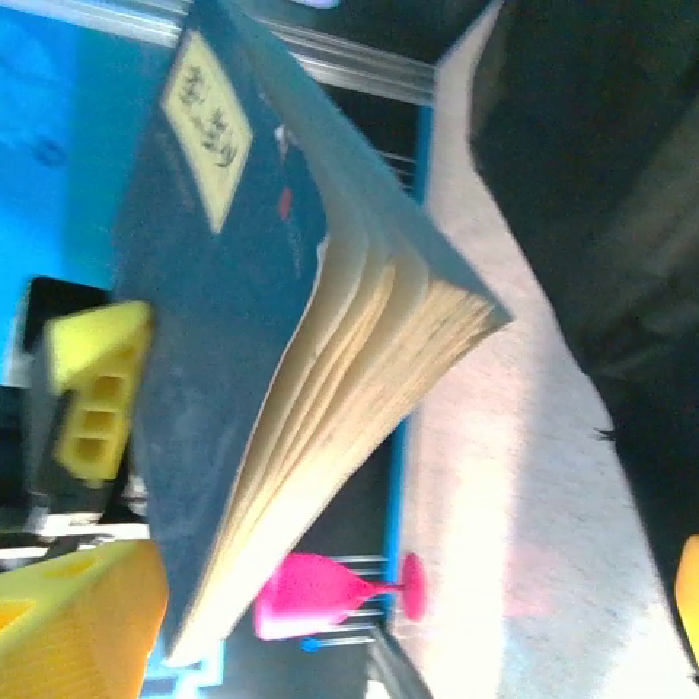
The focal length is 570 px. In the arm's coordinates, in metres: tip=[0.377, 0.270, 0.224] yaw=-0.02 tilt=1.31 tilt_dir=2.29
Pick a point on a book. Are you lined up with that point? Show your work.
Book: at (264, 291)
Where the gripper would land if lowered vertically: right of the image
Gap right in the image ≈ -0.020 m
Gap up in the image ≈ 0.054 m
Image right, in the arm's axes = (cos(yaw), sin(yaw)) = (cos(-0.02), sin(-0.02)) = (1.000, -0.020)
Image up, in the arm's axes = (-sin(yaw), cos(yaw)) = (0.020, 1.000)
Move = gap right * image right + gap up * image up = -0.020 * (1.000, -0.020) + 0.054 * (0.020, 1.000) = (-0.019, 0.054) m
New position = tip + move = (0.377, 0.270) + (-0.019, 0.054) = (0.358, 0.324) m
Distance to move = sqrt((-0.019)^2 + 0.054^2) = 0.057 m
Lined up (within 0.02 m)? 0.057 >= 0.02, so no
